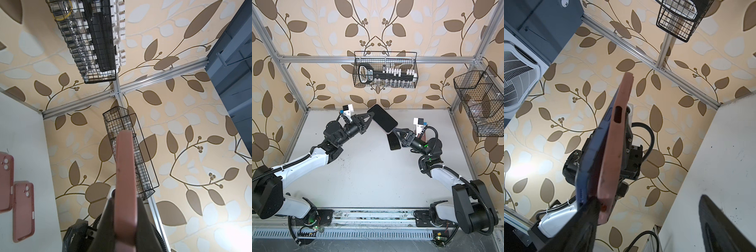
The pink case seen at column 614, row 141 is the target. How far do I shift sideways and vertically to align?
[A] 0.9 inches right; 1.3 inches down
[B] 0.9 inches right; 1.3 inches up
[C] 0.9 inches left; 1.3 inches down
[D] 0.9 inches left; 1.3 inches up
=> D
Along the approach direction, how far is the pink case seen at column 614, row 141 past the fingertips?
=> 0.8 inches
